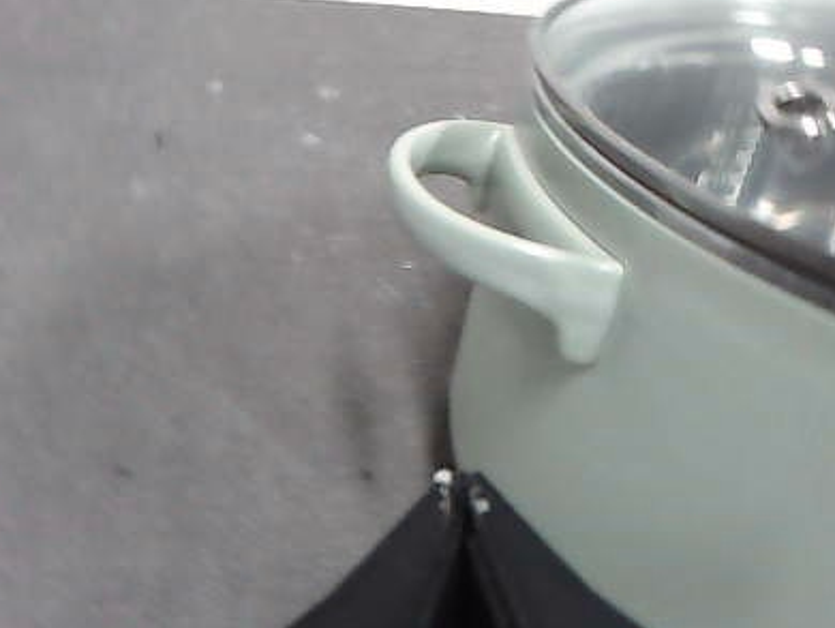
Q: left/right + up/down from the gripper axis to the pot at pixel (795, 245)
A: right by 5.7 cm, up by 2.2 cm
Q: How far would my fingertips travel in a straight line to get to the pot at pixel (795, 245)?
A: 8.4 cm
